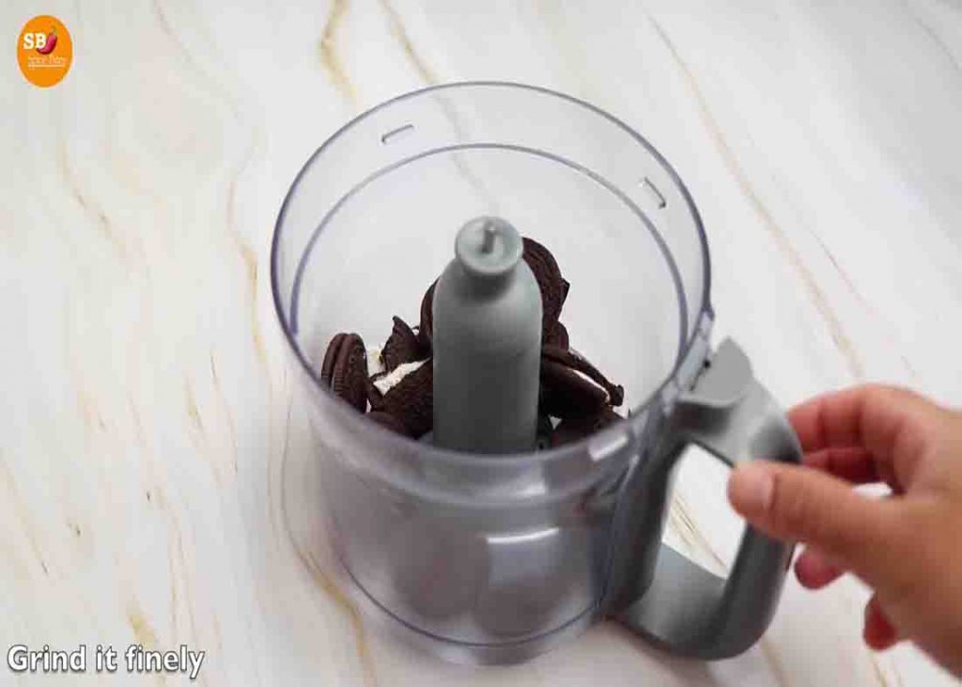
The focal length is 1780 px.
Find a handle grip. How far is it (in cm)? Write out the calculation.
Location: (760, 559)
Edge pixels: (703, 657), (739, 349)
Size in the image = √((739 − 703)² + (657 − 349)²) = 310 px
Physical size ≈ 11.6 cm
Distance from the camera = focal length × physical size ÷ size in the image = 1780 × 11.6 ÷ 310 = 66.6 cm
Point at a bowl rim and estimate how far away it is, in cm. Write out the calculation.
Location: (474, 457)
Edge pixels: (274, 311), (709, 295)
Size in the image = √((709 − 274)² + (311 − 295)²) = 435 px
Physical size ≈ 15.8 cm
Distance from the camera = focal length × physical size ÷ size in the image = 1780 × 15.8 ÷ 435 = 64.7 cm
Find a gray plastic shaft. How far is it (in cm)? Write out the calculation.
Location: (487, 344)
Edge pixels: (485, 451), (488, 216)
Size in the image = √((488 − 485)² + (451 − 216)²) = 235 px
Physical size ≈ 8.9 cm
Distance from the camera = focal length × physical size ÷ size in the image = 1780 × 8.9 ÷ 235 = 67.4 cm
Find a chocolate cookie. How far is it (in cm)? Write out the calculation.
Location: (546, 279)
Edge pixels: (533, 239), (557, 320)
Size in the image = √((557 − 533)² + (320 − 239)²) = 84 px
Physical size ≈ 3.6 cm
Distance from the camera = focal length × physical size ÷ size in the image = 1780 × 3.6 ÷ 84 = 76.3 cm
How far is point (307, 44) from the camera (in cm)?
91.1
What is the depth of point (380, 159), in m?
0.759
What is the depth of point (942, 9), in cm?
92.1
